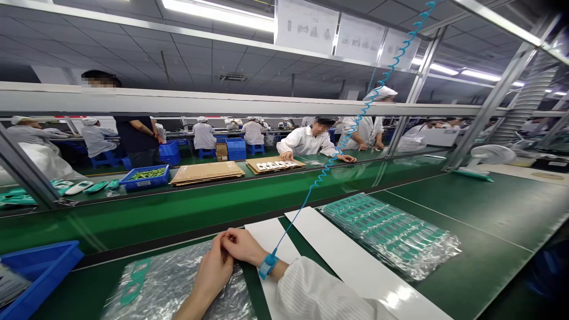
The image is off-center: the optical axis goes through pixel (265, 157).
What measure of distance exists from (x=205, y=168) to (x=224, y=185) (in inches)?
9.06

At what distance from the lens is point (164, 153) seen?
293.2 centimetres

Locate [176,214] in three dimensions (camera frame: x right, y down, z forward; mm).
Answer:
(-313, 266, 488)

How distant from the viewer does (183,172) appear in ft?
2.85

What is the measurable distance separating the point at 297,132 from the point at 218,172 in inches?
34.54

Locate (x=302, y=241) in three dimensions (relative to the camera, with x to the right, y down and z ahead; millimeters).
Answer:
(104, 310, 385)

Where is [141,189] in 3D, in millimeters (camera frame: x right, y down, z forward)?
(-631, 213, 705)

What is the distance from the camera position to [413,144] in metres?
1.62

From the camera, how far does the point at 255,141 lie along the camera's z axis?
3.72 meters

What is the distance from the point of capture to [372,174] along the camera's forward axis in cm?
197.5

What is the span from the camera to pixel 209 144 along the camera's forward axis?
11.643 ft

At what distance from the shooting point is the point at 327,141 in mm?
1471

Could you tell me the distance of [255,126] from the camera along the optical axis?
3437 millimetres

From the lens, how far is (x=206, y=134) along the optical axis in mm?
3409
